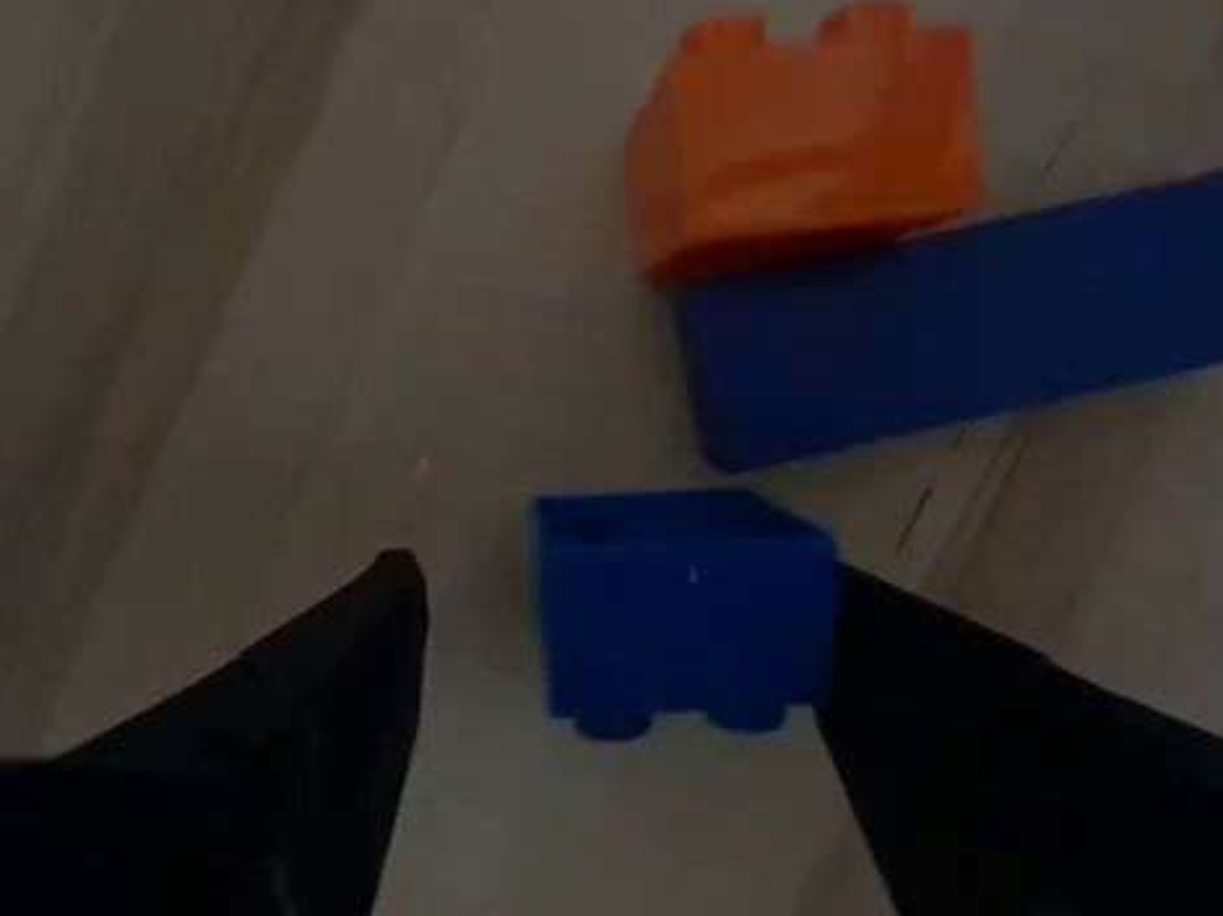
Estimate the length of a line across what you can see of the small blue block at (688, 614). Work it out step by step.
Actual size: about 3.1 cm
Edge pixels: (541, 620), (837, 608)
Apparent size = sqrt((837 - 541)^2 + (620 - 608)^2) = 296 px
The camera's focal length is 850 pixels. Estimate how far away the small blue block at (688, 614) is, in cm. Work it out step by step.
Depth = focal length * actual size / apparent size = 850 * 3.1 / 296 = 8.9 cm
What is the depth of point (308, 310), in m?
0.117
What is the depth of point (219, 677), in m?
0.070
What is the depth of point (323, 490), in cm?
12.0
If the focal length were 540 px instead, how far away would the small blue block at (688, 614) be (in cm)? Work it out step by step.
Depth = focal length * actual size / apparent size = 540 * 3.1 / 296 = 5.7 cm
